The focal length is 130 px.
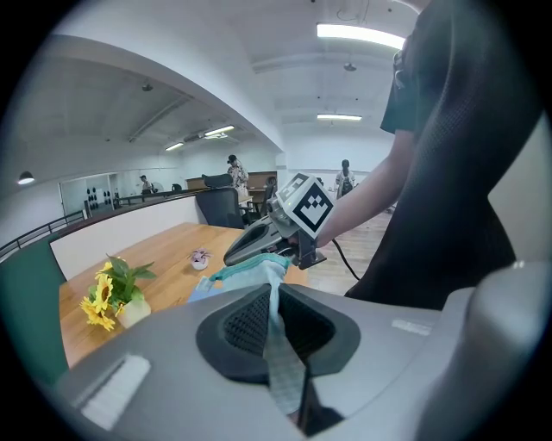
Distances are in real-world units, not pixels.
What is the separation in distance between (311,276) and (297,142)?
3941 mm

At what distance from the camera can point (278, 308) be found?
9.6 centimetres

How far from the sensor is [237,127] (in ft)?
11.942

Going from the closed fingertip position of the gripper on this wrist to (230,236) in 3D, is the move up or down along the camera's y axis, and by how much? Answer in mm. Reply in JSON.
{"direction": "down", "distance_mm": 50}

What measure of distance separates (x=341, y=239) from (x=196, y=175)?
568.4cm

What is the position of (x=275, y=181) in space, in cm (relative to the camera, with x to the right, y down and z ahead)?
(-0.1, -60.6, 202.3)

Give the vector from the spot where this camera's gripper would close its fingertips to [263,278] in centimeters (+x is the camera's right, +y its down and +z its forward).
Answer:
(-1.9, 0.0, 0.1)

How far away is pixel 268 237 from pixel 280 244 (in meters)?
0.021

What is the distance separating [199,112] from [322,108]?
3368mm

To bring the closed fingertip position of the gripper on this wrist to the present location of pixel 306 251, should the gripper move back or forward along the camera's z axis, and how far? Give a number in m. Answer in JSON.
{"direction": "forward", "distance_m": 0.079}

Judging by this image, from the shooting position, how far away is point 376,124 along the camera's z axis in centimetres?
281.2

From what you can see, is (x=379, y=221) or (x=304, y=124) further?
(x=304, y=124)

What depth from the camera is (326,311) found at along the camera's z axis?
0.202 feet

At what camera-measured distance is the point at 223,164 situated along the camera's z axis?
14.737 ft

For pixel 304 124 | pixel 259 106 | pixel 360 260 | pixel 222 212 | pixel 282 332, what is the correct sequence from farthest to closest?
pixel 304 124 → pixel 259 106 → pixel 360 260 → pixel 222 212 → pixel 282 332

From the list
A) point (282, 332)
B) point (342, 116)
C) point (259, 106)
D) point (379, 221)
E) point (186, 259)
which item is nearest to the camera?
point (282, 332)

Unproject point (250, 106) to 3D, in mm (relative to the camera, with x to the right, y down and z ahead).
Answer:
(-446, -2015, 1863)

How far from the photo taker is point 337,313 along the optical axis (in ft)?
0.188

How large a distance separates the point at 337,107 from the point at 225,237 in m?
3.992

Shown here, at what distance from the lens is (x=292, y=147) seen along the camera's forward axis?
3884 millimetres

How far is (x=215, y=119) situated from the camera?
320.7 cm

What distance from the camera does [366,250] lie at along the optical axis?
1.930 metres

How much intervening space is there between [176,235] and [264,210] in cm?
146.4

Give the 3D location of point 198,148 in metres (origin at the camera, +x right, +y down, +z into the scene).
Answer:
(-3.170, -2.928, 4.531)

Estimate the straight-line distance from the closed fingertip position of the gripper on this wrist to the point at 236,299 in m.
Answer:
0.047

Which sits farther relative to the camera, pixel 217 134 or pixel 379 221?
pixel 217 134

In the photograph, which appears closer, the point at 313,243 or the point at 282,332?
the point at 282,332
